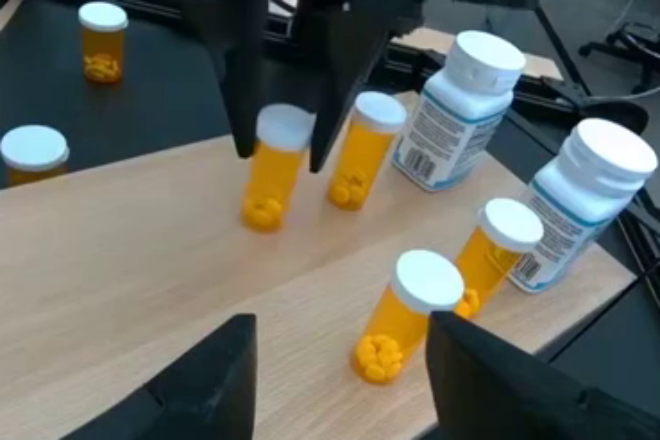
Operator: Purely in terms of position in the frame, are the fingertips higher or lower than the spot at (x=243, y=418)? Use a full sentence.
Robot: In the frame, the fingertips appear higher than the spot at (x=243, y=418).
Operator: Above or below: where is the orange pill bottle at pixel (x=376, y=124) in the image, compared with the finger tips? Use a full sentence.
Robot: In the image, the orange pill bottle at pixel (x=376, y=124) is above the finger tips.
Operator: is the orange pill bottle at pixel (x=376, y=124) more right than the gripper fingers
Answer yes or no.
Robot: yes
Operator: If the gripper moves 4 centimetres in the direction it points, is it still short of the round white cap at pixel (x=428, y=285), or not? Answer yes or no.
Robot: yes
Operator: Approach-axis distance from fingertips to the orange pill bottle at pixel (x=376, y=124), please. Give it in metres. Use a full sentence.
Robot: In the gripper's forward direction, the gap from the tips to the orange pill bottle at pixel (x=376, y=124) measures 0.183 metres.
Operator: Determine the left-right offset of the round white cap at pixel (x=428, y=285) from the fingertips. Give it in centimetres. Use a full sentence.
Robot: The lateral move that lines the hand up with the round white cap at pixel (x=428, y=285) is 4.1 centimetres right.
